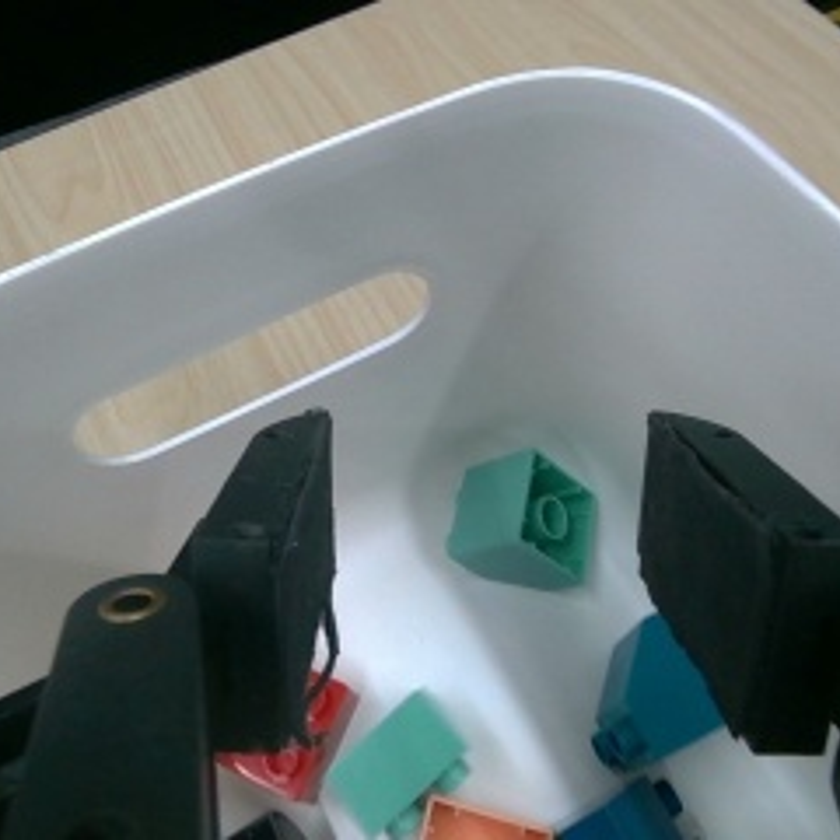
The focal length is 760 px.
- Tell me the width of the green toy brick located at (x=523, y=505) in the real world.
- 1.7 inches
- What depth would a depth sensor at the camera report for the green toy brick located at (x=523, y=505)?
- 8.6 inches
